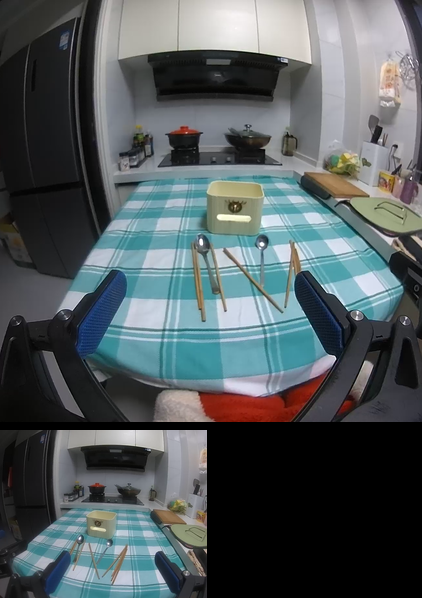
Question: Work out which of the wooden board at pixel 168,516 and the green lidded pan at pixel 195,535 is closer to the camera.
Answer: green lidded pan

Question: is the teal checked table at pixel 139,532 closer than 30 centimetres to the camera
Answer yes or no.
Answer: No

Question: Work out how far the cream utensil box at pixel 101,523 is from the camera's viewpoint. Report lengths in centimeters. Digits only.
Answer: 56

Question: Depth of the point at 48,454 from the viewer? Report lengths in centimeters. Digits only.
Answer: 90

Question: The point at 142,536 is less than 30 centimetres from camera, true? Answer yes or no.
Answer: No

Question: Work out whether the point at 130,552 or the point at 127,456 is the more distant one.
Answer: point at 127,456

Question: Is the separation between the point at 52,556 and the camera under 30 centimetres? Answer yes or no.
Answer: No

